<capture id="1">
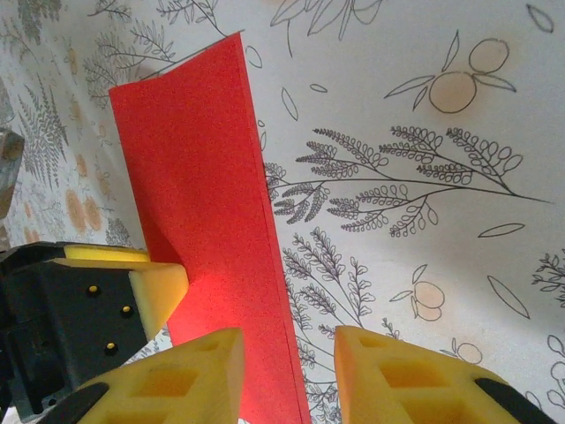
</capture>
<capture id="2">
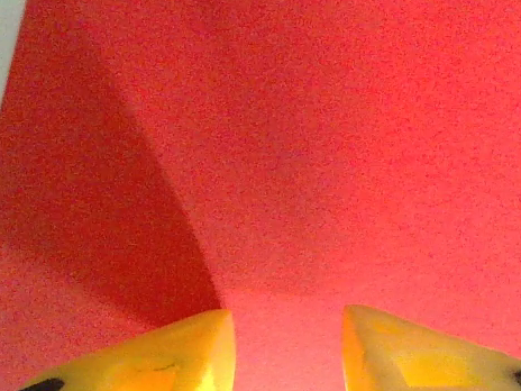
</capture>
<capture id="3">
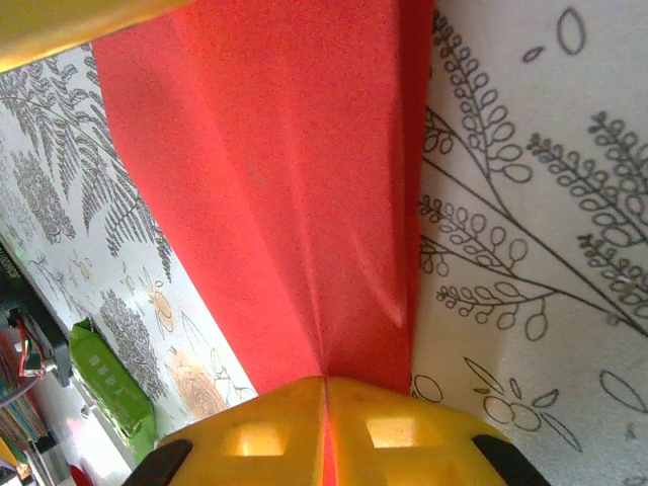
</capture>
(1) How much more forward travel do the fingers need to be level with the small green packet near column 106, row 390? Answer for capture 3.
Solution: 8.5 cm
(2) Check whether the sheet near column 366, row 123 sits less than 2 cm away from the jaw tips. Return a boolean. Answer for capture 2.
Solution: false
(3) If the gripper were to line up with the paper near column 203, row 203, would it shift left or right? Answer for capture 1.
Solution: left
